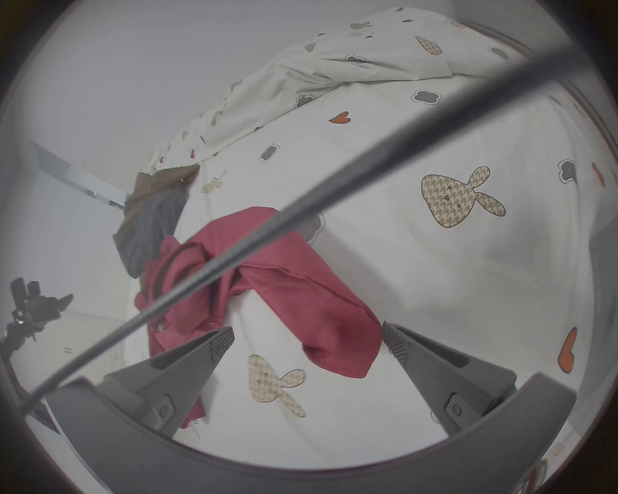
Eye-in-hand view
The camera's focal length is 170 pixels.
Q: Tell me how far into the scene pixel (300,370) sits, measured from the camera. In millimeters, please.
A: 139 millimeters
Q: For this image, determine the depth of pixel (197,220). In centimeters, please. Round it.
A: 34 centimeters
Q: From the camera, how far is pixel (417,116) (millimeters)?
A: 158 millimeters
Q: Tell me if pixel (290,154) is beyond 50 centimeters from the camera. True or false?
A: False
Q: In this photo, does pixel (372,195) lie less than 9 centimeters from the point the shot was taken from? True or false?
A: False
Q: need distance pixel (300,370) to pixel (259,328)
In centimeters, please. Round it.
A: 7 centimeters
